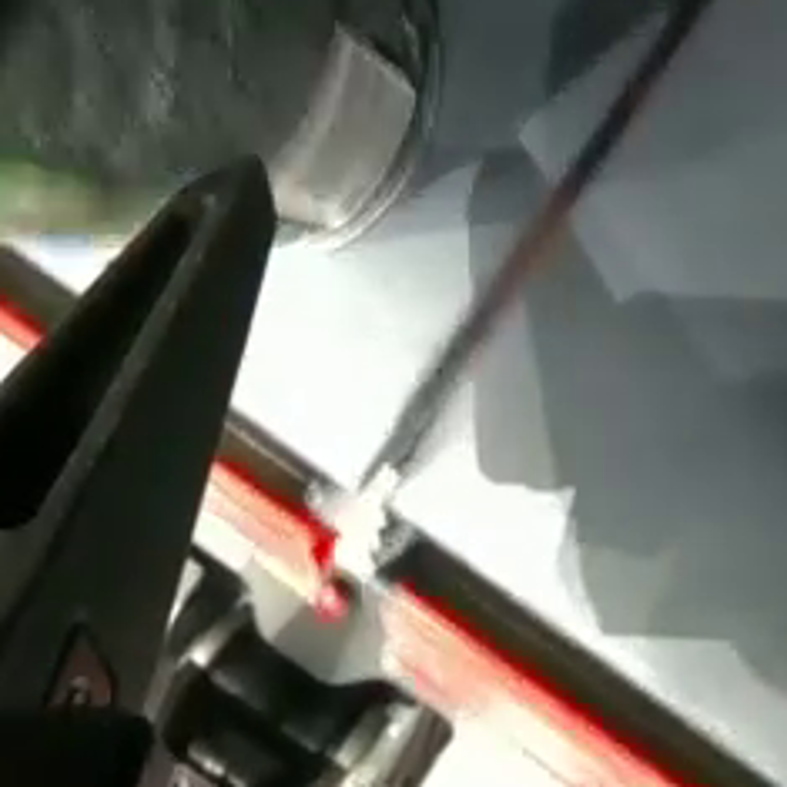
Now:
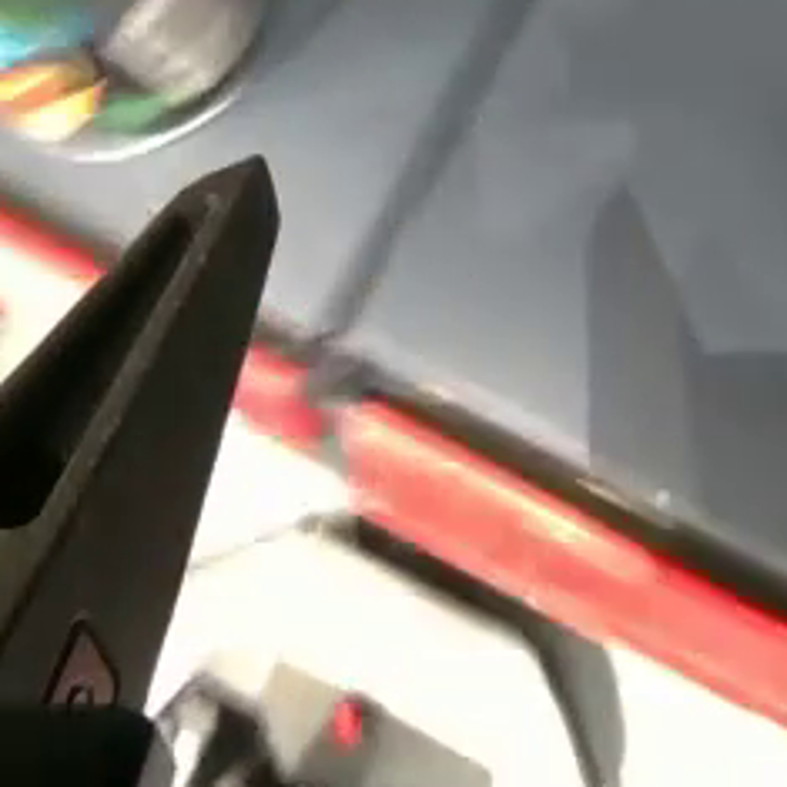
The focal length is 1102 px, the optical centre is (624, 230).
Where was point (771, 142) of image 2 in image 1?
out of view
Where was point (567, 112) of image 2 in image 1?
[783, 246]
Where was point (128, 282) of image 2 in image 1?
on the gripper
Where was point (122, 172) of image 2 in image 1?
hidden
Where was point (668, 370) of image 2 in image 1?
out of view
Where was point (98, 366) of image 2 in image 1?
on the gripper
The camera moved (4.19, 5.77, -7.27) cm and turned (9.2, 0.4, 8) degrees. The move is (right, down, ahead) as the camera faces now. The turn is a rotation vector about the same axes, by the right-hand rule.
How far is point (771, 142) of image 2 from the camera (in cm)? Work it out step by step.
Match in image 1: out of view, so can't triangulate
Depth by eye ≈ 25.6 cm
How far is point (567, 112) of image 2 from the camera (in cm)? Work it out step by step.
Match in image 1: (783, 246)
Lens distortion: small
With the camera's turn undone = (783, 246) rotated by (-9.2, -0.4, -8) degrees = (790, 402)
Parallax in y = 402 - 112 = 290 px
Pixels from centre = 402 - 230 = 172 px
Depth = (focal length × move down - pixels from centre × move ahead) / parallax = (1102 × 5.77 - 172 × (-7.27)) / 290 = (6358.54 - (-1250.44)) / 290 = 7608.98 / 290 = 26.2 cm
